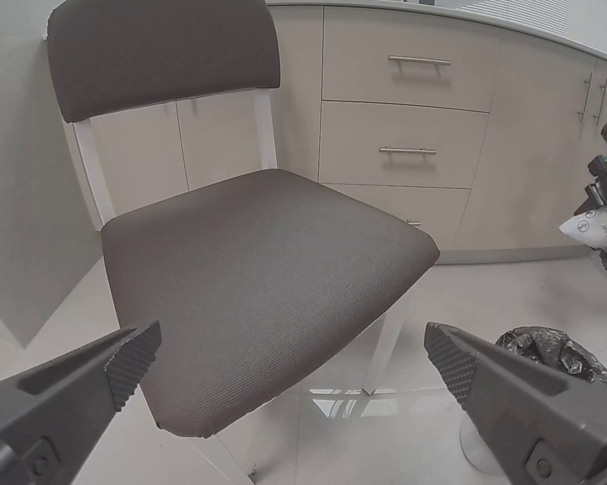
Of the spot at pixel <321, 170> and the spot at pixel <264, 415>, the shallower in depth is the spot at pixel <264, 415>.
The estimated depth of the spot at pixel <42, 223> from the camera is 25.5 inches.
The distance from the camera to the spot at pixel <486, 209> exceeds that to the spot at pixel <178, 78> by 16.9 inches.
A string stretched from the spot at pixel <61, 303> to the spot at pixel <486, 209> would measure 54.5 inches.
The distance from the spot at pixel <42, 223> to the spot at pixel <264, 415> is 31.4 inches.
The depth of the spot at pixel <61, 303> is 29.6 inches.
From the viewpoint of this photo, the spot at pixel <496, 185> is 29.5 inches away.
distance from the spot at pixel <178, 78> to the spot at pixel <321, 170> is roughly 17.6 inches
